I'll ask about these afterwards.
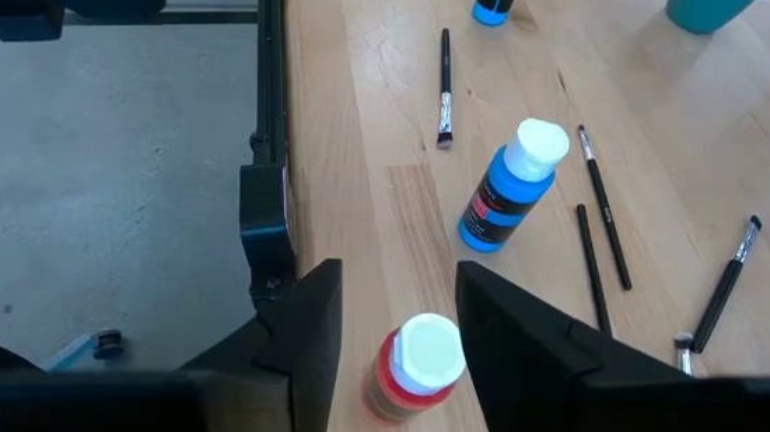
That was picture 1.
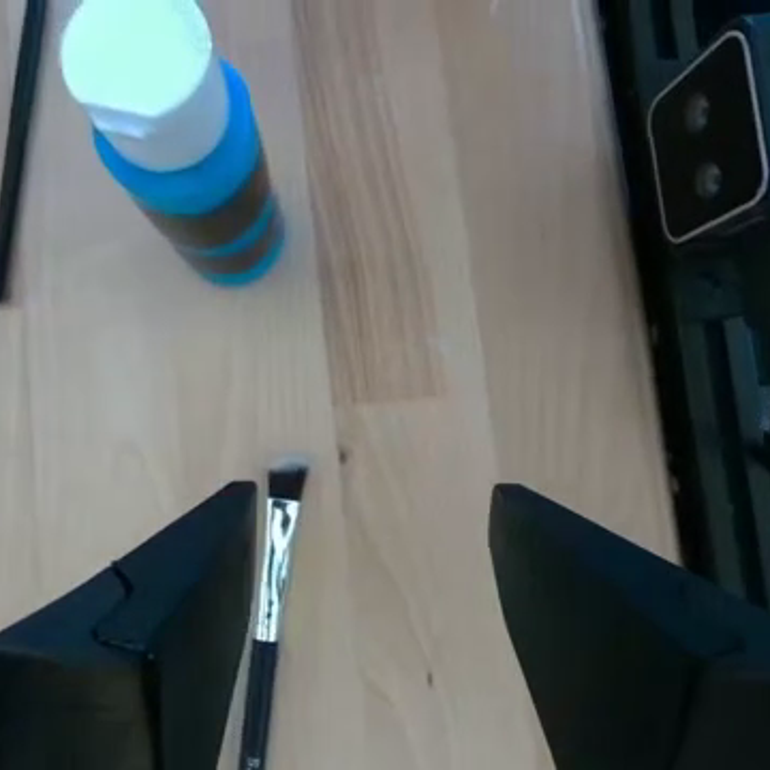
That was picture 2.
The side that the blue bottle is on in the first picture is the right.
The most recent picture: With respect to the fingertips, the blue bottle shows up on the left side of the frame.
